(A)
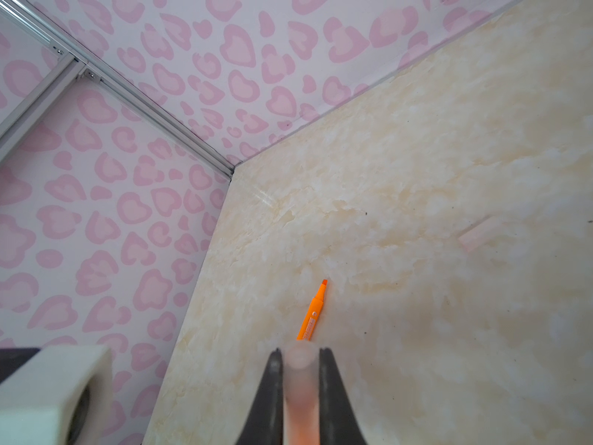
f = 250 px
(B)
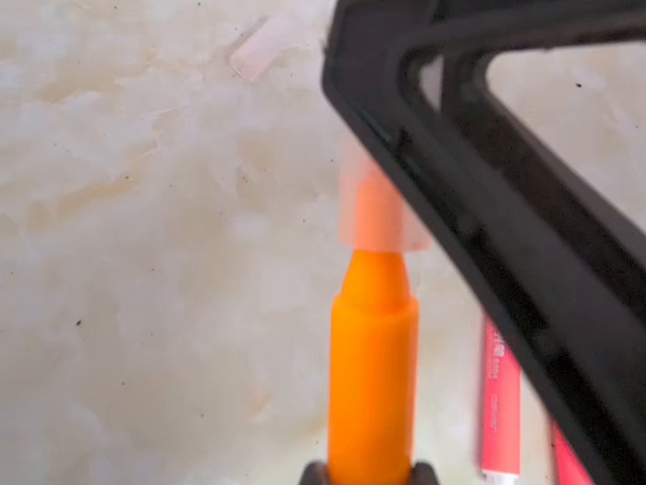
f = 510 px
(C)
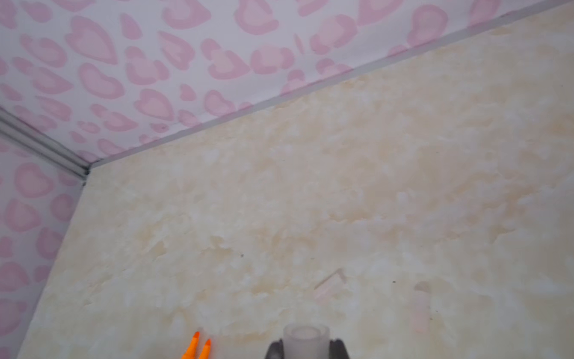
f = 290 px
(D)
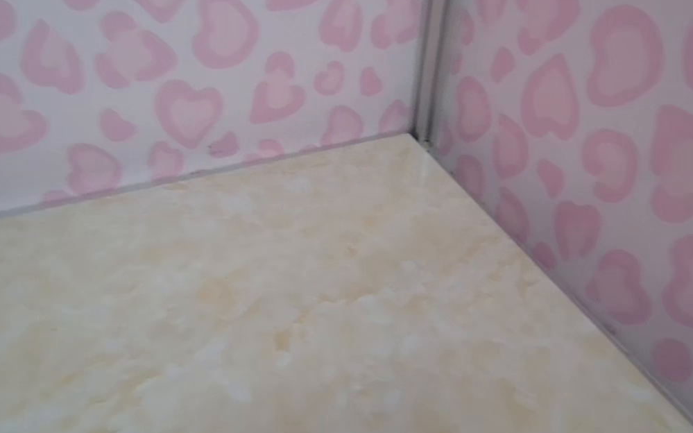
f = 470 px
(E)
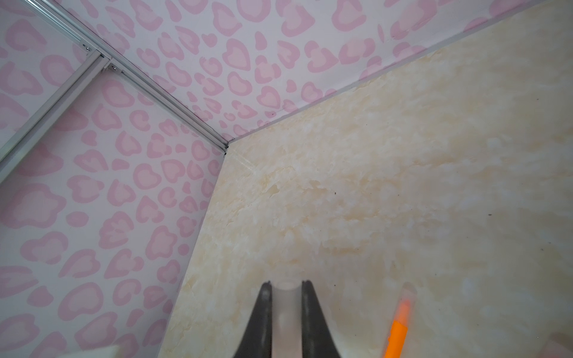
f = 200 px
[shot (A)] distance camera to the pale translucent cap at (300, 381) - 0.09 meters.
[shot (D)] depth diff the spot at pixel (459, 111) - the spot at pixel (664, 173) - 0.22 meters.
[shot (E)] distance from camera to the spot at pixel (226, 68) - 0.53 meters.
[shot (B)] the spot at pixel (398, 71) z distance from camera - 0.06 meters.
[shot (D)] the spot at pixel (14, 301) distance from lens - 0.38 meters.
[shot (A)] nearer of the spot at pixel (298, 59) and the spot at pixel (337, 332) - The spot at pixel (337, 332).
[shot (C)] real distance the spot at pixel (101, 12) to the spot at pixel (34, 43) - 0.14 meters.
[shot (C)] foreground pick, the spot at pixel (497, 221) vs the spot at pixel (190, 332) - The spot at pixel (497, 221).
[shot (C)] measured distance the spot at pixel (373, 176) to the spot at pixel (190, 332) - 0.30 meters.
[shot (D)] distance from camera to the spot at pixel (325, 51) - 0.55 meters.
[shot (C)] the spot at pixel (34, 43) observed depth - 0.49 meters.
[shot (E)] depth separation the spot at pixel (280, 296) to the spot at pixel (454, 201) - 0.18 meters.
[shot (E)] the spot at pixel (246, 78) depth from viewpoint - 0.55 meters.
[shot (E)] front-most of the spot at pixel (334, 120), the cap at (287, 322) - The cap at (287, 322).
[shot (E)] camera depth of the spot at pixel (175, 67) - 0.56 meters.
